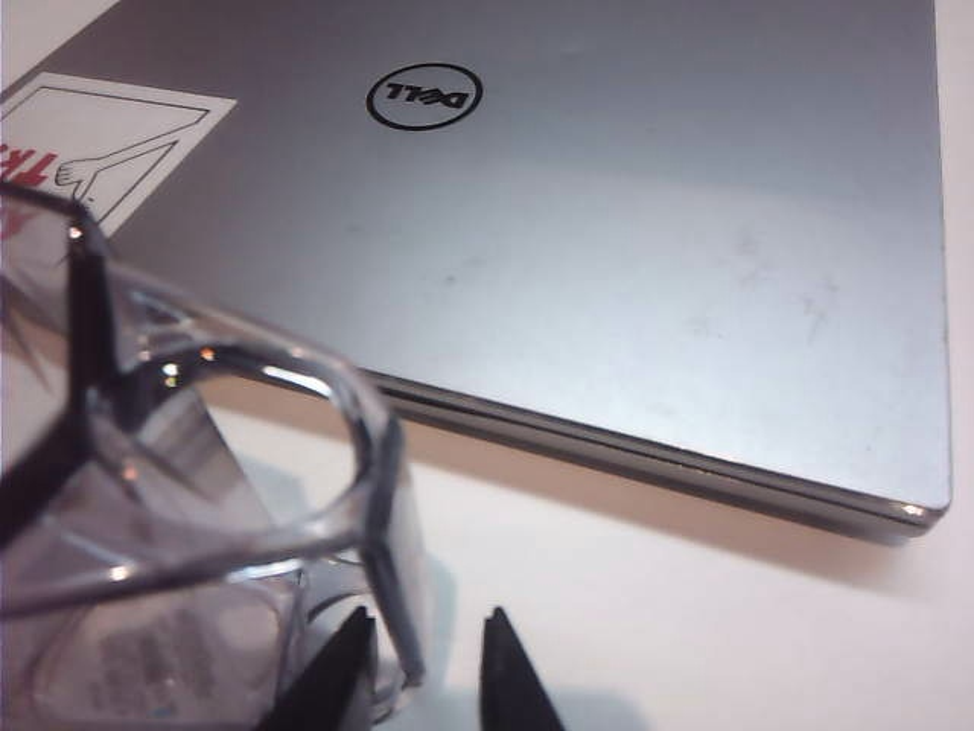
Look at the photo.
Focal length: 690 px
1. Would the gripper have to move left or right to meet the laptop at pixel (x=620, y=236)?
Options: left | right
right
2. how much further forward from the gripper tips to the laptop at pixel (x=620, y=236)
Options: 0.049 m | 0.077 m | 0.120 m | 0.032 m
0.120 m
